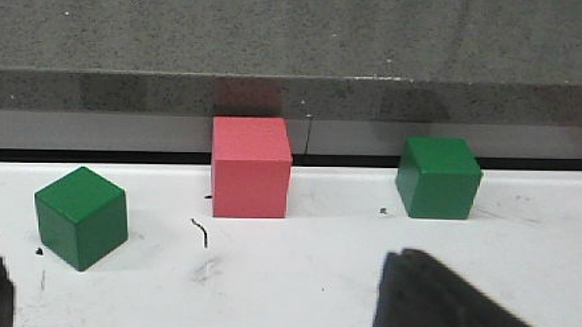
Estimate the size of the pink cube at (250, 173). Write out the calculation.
True size ≈ 8.1 cm
Edges: (249, 216), (252, 118)
Apparent size = sqrt((252 - 249)^2 + (216 - 118)^2) = 98 px
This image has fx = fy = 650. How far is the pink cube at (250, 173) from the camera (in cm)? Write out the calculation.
Depth = focal length * true size / apparent size = 650 * 8.1 / 98 = 53.7 cm
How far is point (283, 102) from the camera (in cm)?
54.9
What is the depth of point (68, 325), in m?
0.44
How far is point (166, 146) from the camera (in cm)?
58.4
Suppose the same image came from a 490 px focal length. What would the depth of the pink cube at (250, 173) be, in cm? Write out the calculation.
Depth = focal length * true size / apparent size = 490 * 8.1 / 98 = 40.5 cm
